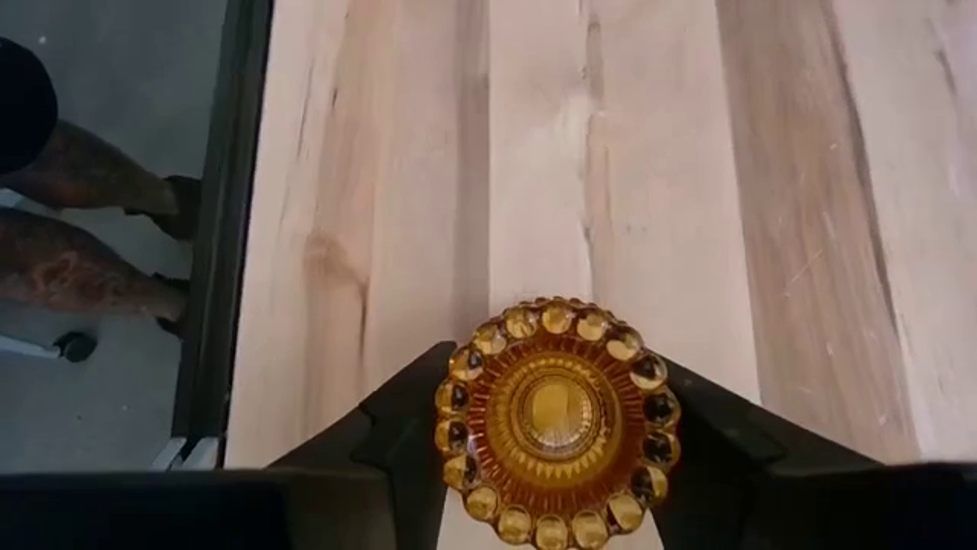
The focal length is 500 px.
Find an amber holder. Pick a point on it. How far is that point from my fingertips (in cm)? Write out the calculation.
Where the fingertips would meet: at (547, 361), depth ≈ 10.9 cm
Amber holder: at (557, 404), depth ≈ 8.0 cm
Forward = object depth − fingertip depth = 8.0 − 10.9 = -2.9 cm
Right of the fingertips ≈ -0.1 cm
Down from the fingertips ≈ 0.2 cm
Distance = √(forward² + right² + down²) = √((-2.9)² + (-0.1)² + 0.2²) = 2.9 cm
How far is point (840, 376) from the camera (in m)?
0.159
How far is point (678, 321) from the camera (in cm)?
17.0
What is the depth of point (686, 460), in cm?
7.6
